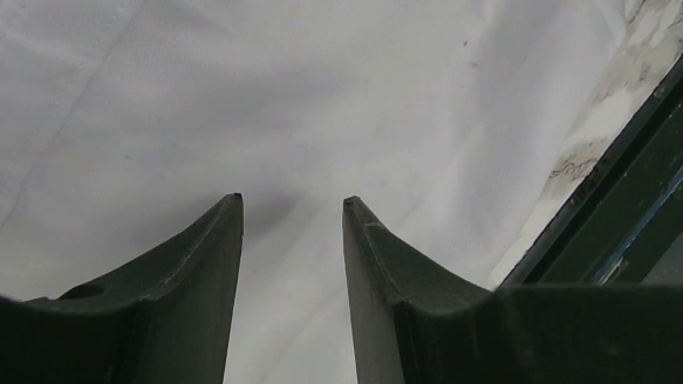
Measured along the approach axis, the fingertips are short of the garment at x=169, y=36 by 3 cm.
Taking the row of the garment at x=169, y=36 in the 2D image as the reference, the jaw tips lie below it.
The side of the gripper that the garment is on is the left.
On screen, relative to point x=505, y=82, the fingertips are lower.
